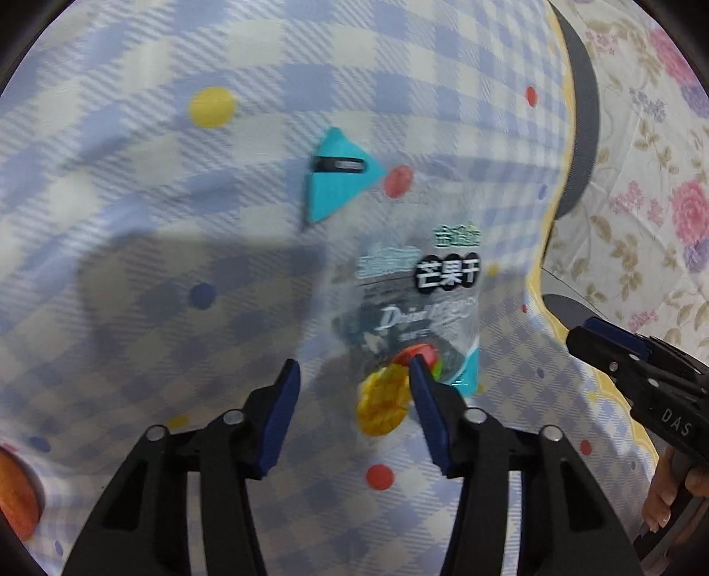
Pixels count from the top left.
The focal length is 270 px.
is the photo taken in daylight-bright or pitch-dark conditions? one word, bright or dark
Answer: bright
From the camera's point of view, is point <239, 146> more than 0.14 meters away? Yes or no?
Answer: no
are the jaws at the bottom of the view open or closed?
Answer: they're open, with a clear gap between them.
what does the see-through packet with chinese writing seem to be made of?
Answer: clear thin plastic
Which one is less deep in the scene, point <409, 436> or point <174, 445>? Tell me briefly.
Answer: Point <174, 445> is the nearer one.
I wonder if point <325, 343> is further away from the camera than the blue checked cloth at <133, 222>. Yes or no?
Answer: yes
